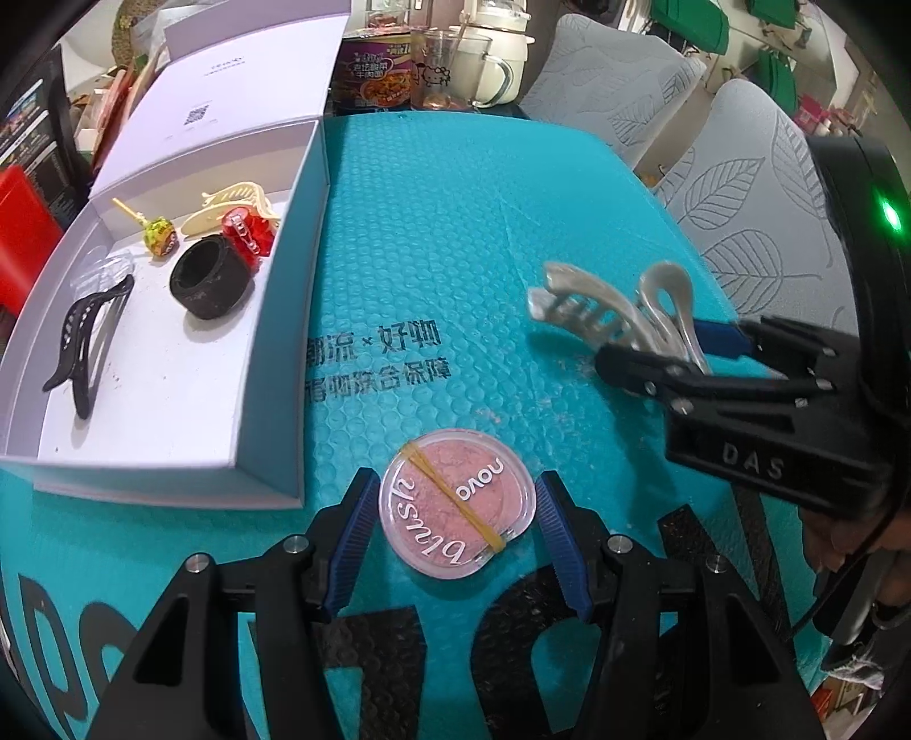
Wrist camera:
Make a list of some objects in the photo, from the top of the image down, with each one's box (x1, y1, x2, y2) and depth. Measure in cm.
- black cylindrical ring: [170, 235, 251, 320]; 13.3 cm
- round pink blush compact: [379, 429, 536, 579]; 10.7 cm

